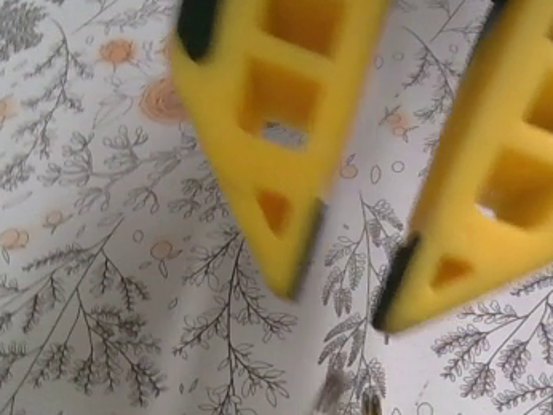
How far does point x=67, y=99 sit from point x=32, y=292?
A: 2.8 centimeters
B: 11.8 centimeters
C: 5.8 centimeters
B: 11.8 centimeters
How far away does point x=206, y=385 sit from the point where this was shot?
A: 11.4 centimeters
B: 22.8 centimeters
B: 22.8 centimeters
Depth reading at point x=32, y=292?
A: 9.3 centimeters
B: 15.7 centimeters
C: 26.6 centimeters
C: 26.6 centimeters
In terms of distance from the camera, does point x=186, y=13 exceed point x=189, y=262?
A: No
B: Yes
A: No
